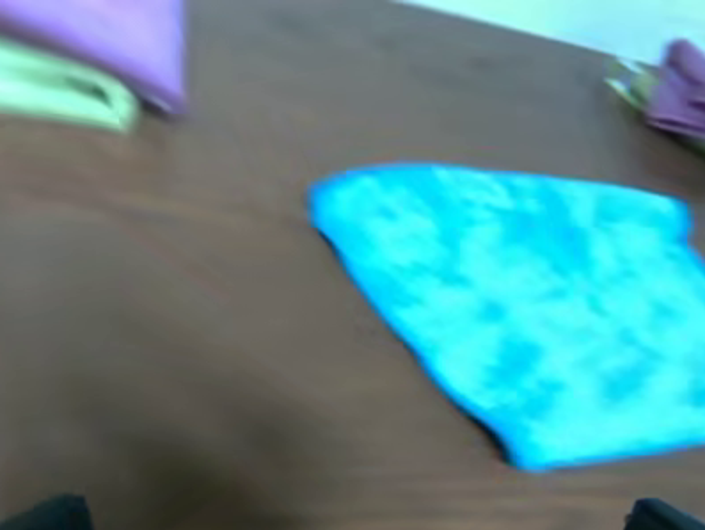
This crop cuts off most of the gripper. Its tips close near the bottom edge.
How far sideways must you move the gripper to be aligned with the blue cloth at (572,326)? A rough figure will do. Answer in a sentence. Seen from the wrist camera, the blue cloth is offset from the fingertips by 14 cm to the right.
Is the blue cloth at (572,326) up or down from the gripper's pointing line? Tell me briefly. Go down.
